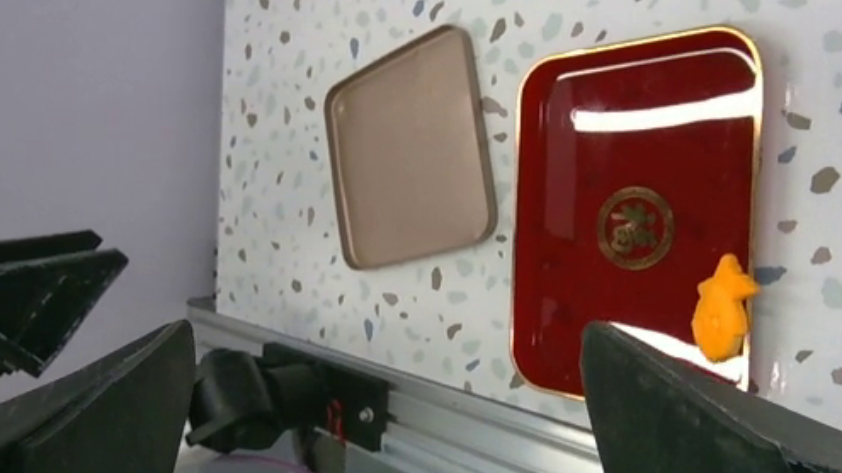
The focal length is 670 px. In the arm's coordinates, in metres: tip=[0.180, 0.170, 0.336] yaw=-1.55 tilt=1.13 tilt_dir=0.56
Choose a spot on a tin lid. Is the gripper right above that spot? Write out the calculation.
Tin lid: at (415, 198)
Spot straight below the gripper: (823, 296)
Error right in the image ≈ -0.313 m
Error up in the image ≈ 0.077 m
Image right, in the arm's axes = (cos(yaw), sin(yaw)) = (cos(-1.55), sin(-1.55)) = (0.021, -1.000)
Image up, in the arm's axes = (-sin(yaw), cos(yaw)) = (1.000, 0.021)
Move = error right × image right + error up × image up = -0.313 × (0.021, -1.000) + 0.077 × (1.000, 0.021) = (0.070, 0.315) m
Goal = tip + move = (0.180, 0.170) + (0.070, 0.315) = (0.250, 0.485) m
Distance to move = √(0.070² + 0.315²) = 0.323 m
Lined up (within 0.02 m)? 0.323 ≥ 0.02, so no
